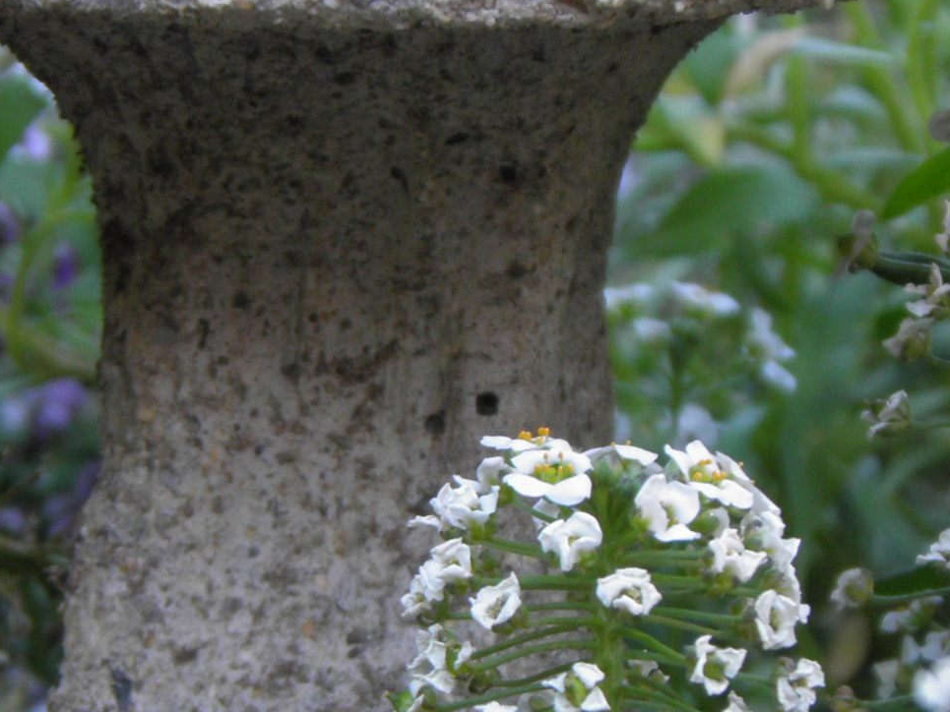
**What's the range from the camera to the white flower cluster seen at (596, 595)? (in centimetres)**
22.1 cm.

